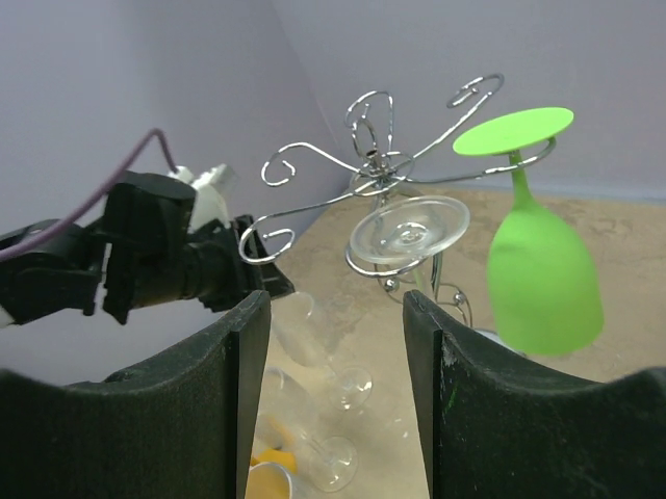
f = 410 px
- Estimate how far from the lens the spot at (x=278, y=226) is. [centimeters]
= 94.3
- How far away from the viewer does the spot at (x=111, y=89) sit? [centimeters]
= 67.6
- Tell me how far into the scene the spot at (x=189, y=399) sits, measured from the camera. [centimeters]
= 7.0
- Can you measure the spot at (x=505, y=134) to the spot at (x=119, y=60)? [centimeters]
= 67.6
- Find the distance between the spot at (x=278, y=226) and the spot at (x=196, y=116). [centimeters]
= 29.0
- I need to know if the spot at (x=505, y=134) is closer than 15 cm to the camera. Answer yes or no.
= no
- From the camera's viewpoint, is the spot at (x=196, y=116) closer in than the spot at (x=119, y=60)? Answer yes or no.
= no
